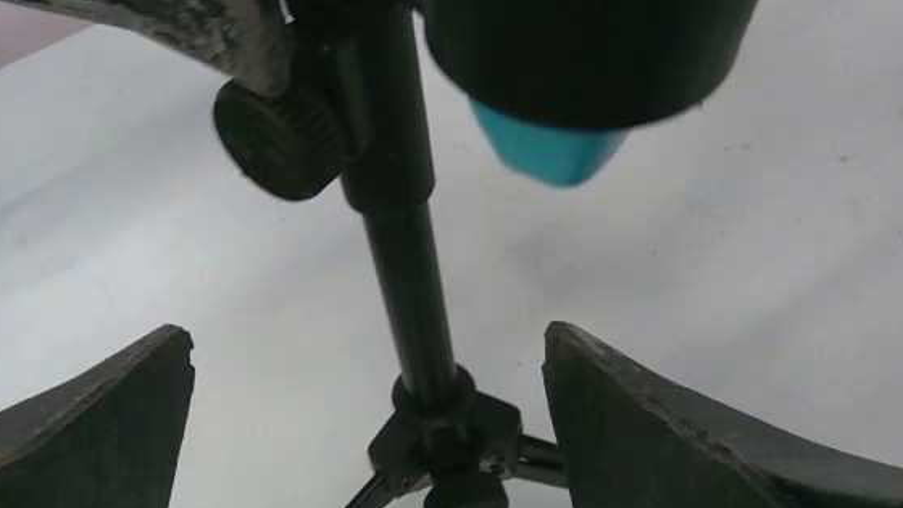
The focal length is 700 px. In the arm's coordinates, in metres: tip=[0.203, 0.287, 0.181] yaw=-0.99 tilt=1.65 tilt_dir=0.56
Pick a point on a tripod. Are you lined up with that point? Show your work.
Tripod: at (345, 126)
Going straight down, the gripper lands at: (366, 338)
Error right in the picture ~ 0.008 m (measured in the arm's xy plane; from this camera angle, the point appears left of the landing spot)
Error up in the picture ~ -0.003 m
Picture right, in the arm's axes = (cos(yaw), sin(yaw)) = (cos(-0.99), sin(-0.99)) = (0.549, -0.836)
Picture up, in the arm's axes = (-sin(yaw), cos(yaw)) = (0.836, 0.549)
Move = error right * picture right + error up * picture up = 0.008 * (0.549, -0.836) + (-0.003) * (0.836, 0.549) = (0.002, -0.008) m
New position = tip + move = (0.203, 0.287) + (0.002, -0.008) = (0.205, 0.279) m
Distance to move = sqrt(0.002**2 + (-0.008)**2) = 0.008 m
Lined up (within 0.02 m)? 0.008 < 0.02, so yes
